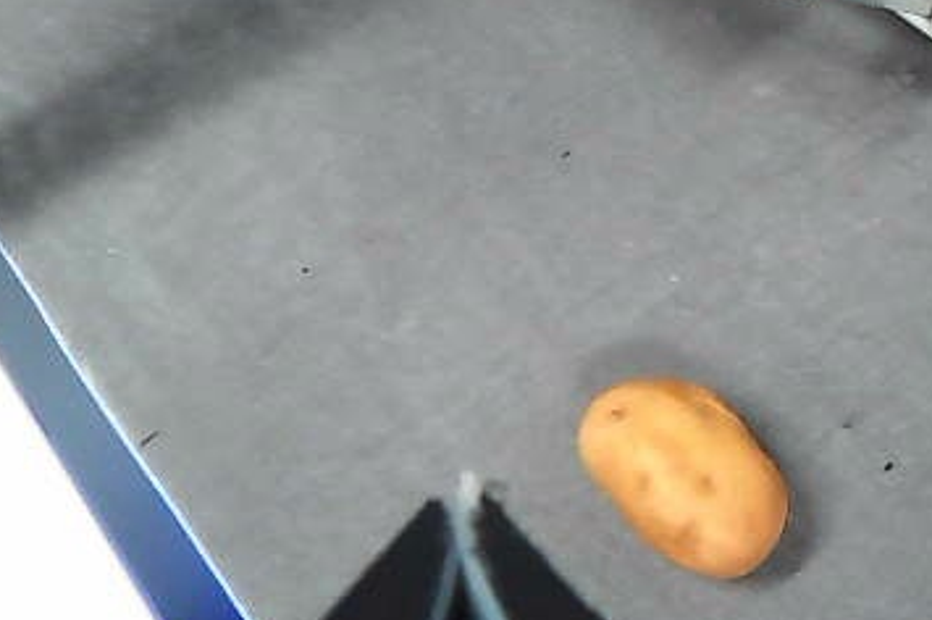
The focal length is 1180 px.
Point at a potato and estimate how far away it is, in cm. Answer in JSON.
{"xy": [673, 458], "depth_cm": 46.1}
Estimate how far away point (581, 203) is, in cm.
58.2
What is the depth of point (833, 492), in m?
0.502
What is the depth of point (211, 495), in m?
0.527
